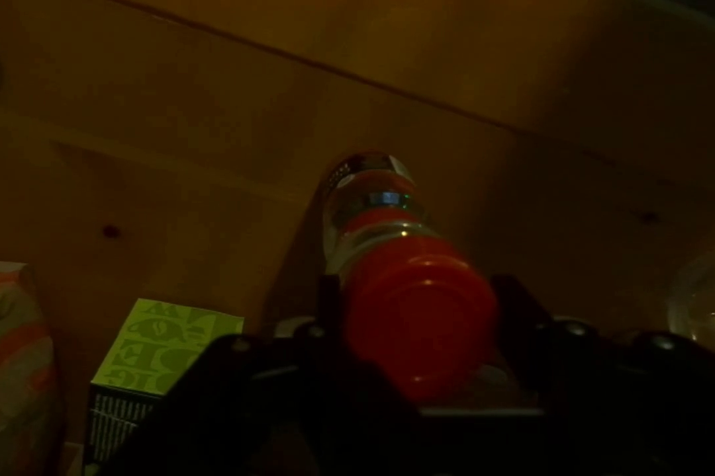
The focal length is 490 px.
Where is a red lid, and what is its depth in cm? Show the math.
Location: (421, 301)
Endpoints: (363, 257), (472, 370)
Size in pixels = sqrt((472 - 363)**2 + (370 - 257)**2) = 157 px
Physical size ~ 5.1 cm
Depth = focal length * physical size / size in pixels = 490 * 5.1 / 157 = 15.9 cm
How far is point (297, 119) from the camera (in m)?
0.267
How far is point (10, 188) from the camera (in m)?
0.275
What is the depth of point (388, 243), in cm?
15.8
